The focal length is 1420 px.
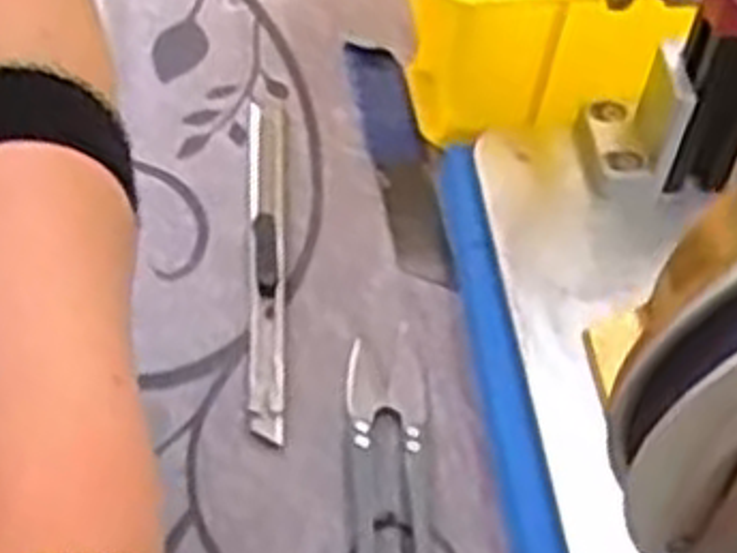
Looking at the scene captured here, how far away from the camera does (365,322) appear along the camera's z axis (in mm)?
444

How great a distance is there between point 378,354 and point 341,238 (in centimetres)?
4.9

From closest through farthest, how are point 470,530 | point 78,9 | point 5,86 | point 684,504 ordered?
point 684,504, point 5,86, point 78,9, point 470,530

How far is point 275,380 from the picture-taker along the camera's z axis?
0.424 metres

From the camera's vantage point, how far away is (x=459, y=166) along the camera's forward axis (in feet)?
1.552

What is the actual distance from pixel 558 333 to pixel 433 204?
7.5 centimetres

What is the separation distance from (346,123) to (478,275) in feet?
0.296

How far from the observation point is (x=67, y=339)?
26.7cm

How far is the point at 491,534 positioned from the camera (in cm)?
40.2

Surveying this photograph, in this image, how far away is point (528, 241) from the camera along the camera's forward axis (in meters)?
0.446

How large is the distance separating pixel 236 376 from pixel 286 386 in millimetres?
16

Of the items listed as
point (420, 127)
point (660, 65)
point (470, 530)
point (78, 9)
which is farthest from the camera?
point (420, 127)

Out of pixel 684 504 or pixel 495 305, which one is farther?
pixel 495 305

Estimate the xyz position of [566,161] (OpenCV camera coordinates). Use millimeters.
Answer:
(64, -37, 463)

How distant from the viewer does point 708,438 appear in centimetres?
24.7

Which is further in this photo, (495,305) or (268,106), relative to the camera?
(268,106)

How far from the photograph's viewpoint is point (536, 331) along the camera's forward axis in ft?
1.380

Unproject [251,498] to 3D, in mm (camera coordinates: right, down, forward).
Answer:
(-33, 63, 404)

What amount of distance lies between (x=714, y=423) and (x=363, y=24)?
32.0 centimetres

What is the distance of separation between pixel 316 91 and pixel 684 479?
11.29 inches

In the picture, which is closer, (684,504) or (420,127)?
(684,504)

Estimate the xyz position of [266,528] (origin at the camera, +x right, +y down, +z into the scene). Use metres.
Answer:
(-0.029, 0.071, 0.398)

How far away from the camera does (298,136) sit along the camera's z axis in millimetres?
498
